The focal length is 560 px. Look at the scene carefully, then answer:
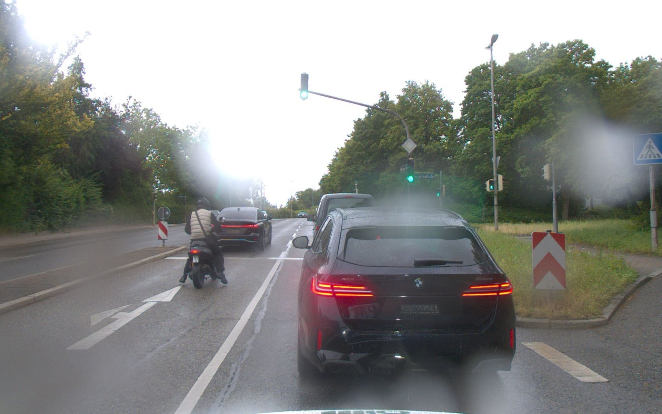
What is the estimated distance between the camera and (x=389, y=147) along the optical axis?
60.7 meters

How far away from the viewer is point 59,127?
93.5ft

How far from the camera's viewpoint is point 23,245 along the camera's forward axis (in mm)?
23605

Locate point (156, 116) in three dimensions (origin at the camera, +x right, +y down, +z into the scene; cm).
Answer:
(-2304, -1066, 7112)

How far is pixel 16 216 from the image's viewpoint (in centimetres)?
2726

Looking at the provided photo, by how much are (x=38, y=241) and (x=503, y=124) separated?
1414 inches

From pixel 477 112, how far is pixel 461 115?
3.92 metres

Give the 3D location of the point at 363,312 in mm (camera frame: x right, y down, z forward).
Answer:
(203, 782, 4217)

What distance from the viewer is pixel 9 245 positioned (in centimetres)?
2256

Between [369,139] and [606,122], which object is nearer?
[606,122]

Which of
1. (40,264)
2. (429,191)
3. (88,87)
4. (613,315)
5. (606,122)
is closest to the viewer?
(613,315)

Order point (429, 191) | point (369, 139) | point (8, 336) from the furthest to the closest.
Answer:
point (369, 139)
point (429, 191)
point (8, 336)

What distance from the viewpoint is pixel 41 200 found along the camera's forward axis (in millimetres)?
30043

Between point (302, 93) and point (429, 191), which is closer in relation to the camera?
point (302, 93)

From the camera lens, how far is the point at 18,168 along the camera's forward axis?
90.3 feet

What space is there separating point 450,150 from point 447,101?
6.62m

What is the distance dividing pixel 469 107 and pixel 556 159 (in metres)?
32.1

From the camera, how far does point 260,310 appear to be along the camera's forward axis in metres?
8.25

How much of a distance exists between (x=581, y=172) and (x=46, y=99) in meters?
23.5

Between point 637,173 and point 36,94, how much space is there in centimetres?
2504

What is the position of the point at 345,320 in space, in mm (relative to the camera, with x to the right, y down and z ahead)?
(71, 831, 4157)

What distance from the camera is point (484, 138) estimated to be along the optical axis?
158 ft
